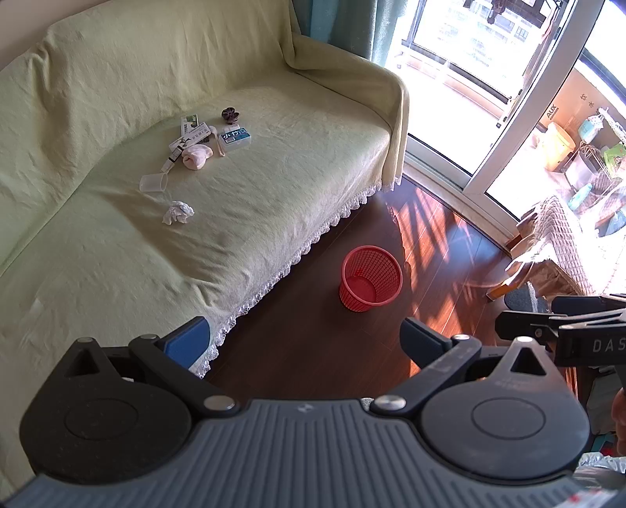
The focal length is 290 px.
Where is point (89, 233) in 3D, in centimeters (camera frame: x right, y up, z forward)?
(-56.2, 5.2, 64.1)

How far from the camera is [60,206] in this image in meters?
0.65

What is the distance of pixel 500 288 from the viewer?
1.03 meters

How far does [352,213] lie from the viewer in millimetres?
1215

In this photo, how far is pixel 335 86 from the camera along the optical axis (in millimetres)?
1007

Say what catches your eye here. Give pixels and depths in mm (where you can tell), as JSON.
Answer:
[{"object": "clear cup", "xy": [154, 183]}, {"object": "sofa", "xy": [274, 203], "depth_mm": 735}, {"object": "crumpled tissue", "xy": [177, 213], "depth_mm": 663}]

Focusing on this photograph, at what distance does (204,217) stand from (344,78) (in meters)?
0.73

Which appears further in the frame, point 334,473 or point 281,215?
point 281,215

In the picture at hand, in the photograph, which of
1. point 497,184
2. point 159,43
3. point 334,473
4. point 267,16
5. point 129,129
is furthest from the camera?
point 497,184

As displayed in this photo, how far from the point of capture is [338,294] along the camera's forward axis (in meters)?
1.05

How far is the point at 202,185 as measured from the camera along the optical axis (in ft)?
2.41

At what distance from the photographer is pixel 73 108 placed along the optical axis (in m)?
0.49

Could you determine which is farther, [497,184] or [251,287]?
[497,184]

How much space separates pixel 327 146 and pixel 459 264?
2.517ft

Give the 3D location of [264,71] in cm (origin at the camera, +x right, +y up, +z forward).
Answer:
(-15.1, 70.8, 100.3)

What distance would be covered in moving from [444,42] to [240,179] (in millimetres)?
2102

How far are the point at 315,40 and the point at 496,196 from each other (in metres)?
1.11

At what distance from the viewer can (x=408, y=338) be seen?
0.395 feet
